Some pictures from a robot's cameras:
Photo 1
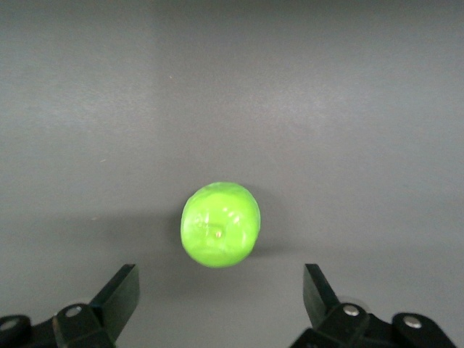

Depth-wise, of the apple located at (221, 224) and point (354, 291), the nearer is the apple located at (221, 224).
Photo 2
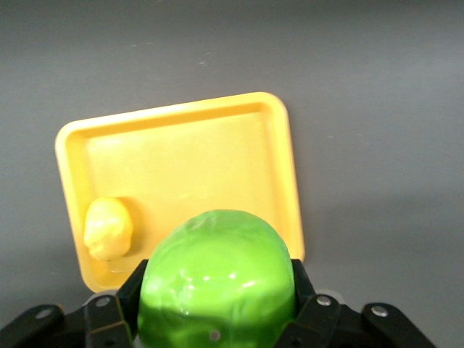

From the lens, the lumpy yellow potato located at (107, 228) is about 14.4 in away.
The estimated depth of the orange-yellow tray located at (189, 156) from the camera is 16.4 in.
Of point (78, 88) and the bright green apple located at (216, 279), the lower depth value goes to the bright green apple located at (216, 279).
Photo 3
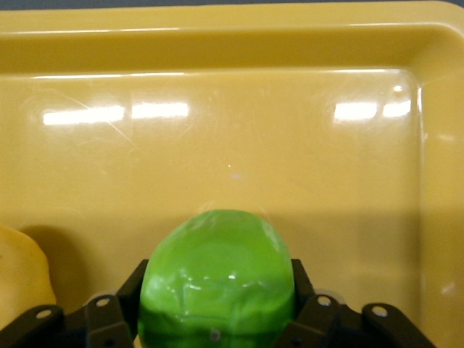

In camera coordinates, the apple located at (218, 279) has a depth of 4.3 in.
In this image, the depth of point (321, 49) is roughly 6.3 in.
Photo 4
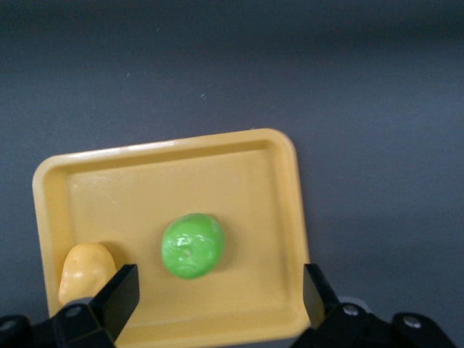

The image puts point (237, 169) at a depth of 14.8 in.
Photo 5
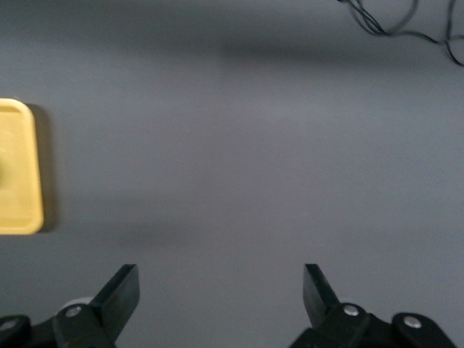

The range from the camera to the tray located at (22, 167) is 22.0 in.
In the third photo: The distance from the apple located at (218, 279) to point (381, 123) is 5.5 in.
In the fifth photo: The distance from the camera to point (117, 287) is 5.0 in.
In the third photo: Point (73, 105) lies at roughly 6.9 in from the camera.
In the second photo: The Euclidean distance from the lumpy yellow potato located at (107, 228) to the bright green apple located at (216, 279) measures 11.9 in.
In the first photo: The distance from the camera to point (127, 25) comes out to 11.2 in.
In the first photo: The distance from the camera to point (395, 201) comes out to 11.7 in.
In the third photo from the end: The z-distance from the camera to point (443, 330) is 6.5 in.
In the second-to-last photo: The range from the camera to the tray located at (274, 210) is 14.8 in.
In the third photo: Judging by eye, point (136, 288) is 5.1 in from the camera.
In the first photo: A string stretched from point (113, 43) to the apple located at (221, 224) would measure 8.5 in.
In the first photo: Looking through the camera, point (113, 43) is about 11.3 in away.
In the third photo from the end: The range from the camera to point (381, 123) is 6.9 in.
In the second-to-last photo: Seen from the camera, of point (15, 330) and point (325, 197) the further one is point (325, 197).
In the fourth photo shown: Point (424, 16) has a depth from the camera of 15.0 in.
